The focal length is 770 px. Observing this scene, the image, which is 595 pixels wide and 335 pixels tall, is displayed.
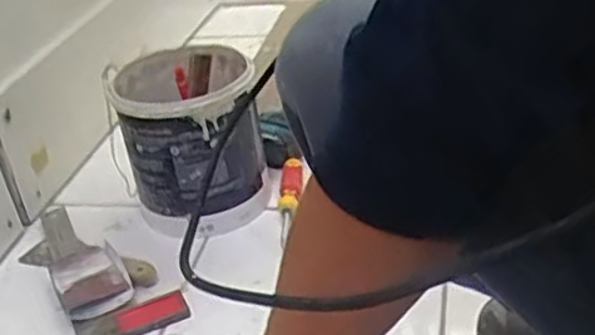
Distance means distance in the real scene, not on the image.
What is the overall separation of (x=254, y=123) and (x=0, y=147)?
0.310 m

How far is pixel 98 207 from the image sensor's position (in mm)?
1036

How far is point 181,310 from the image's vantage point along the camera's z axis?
853 millimetres

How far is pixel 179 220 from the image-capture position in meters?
0.987

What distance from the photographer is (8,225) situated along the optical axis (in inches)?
38.51

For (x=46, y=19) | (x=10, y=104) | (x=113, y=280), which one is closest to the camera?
(x=46, y=19)

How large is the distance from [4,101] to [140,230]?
0.268 metres

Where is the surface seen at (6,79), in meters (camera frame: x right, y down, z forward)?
(-0.280, -0.084, 0.744)

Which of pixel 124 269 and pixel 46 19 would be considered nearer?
pixel 46 19

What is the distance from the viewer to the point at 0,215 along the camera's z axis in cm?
95.7

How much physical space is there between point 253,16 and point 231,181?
0.219 m

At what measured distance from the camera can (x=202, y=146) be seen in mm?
942

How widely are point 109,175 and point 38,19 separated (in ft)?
1.245

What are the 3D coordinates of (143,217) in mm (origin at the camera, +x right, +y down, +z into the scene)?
(-201, 65, 999)

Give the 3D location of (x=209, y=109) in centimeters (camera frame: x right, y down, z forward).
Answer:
(-10.5, -6.9, 92.7)

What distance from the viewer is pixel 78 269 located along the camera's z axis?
35.17 inches

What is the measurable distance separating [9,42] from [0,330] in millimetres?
347

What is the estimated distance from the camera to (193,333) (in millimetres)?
823

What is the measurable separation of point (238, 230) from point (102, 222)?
0.187 m

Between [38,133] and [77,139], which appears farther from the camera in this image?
[77,139]

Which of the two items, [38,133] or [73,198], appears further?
[73,198]

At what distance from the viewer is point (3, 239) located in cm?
99.1

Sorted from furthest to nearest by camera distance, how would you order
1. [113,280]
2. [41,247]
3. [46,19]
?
[41,247] → [113,280] → [46,19]
